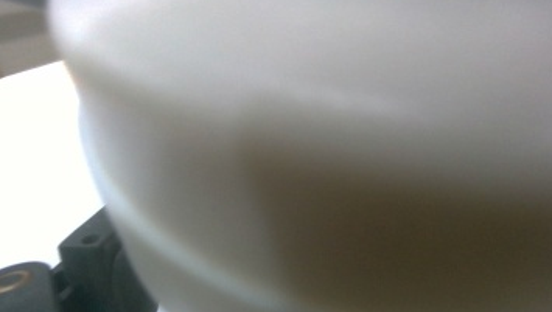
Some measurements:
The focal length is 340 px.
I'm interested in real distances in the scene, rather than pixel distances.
The distance of the point at (44, 55) from the point at (31, 76) is about 1.159 m.
Measured from the camera, the farther of the point at (44, 55) and the point at (41, 204) is the point at (44, 55).
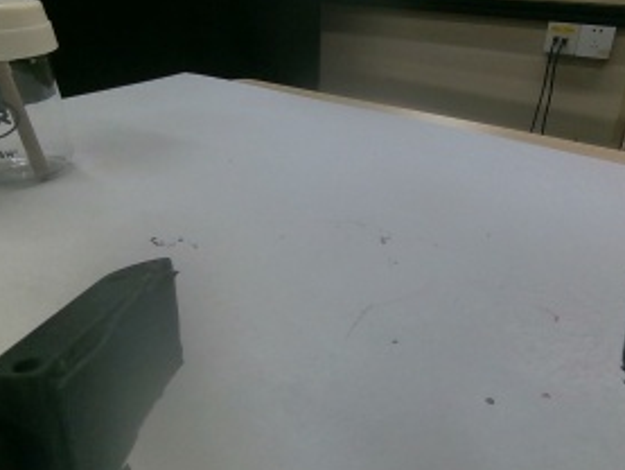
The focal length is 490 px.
The distance of the point at (317, 380) from the point at (147, 114) is about 0.413 m.
Measured from the camera, the farther of the point at (75, 120) and the point at (558, 21) is the point at (558, 21).
